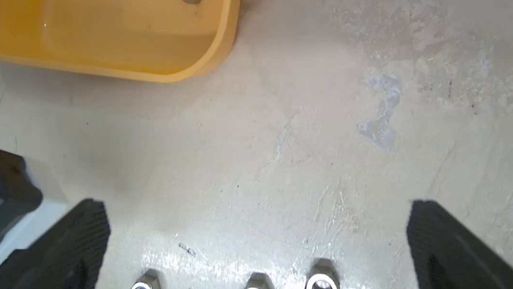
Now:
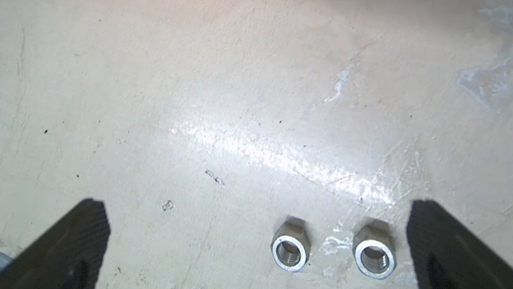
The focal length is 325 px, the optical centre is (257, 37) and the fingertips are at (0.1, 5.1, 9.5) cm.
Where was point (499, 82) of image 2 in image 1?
[383, 128]
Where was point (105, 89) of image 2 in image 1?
[90, 183]
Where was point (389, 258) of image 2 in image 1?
out of view
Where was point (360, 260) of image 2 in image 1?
out of view
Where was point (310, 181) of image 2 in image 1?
[266, 235]
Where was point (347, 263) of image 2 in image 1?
out of view
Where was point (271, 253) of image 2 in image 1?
out of view
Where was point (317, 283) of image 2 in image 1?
out of view
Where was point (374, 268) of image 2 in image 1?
out of view
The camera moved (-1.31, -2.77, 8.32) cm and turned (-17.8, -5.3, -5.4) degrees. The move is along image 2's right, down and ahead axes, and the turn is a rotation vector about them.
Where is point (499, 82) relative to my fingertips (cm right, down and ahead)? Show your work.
In image 1: (383, 128)
Lens distortion: small
With the camera's turn undone = (383, 128) rotated by (17.8, 5.3, 5.4) degrees = (408, 39)
Disparity in x = 408 − 499 = -91 px
Pixels from centre = 408 − 257 = 151 px
Depth = (focal length × move right − pixels from centre × move ahead) / disparity = (325 × (-1.31) − 151 × 8.32) / (-91) = (-425.75 − 1256.32) / (-91) = -1682.07 / (-91) = 18.5 cm
Right of the camera ≈ 13.8 cm
Down from the camera ≈ 2.4 cm
From the fingertips = (right, down, depth) − fingertips = (13.8, 2.4, 18.5) − (0.1, 5.1, 9.5) = (13.7, -2.7, 9.0) cm
Would closing now pinch that exact spot? no
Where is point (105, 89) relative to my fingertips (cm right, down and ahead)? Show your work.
In image 1: (90, 183)
Lens distortion: small, but non-square pixels can throw off triangulation
Estimated depth ≈ 27.4 cm
Right of the camera ≈ -12.8 cm
Down from the camera ≈ 4.1 cm
From the fingertips = (right, down, depth) − fingertips = (-12.8, 4.1, 27.4) − (0.1, 5.1, 9.5) = (-12.9, -1.0, 17.9) cm
Would closing now pinch that exact spot? no
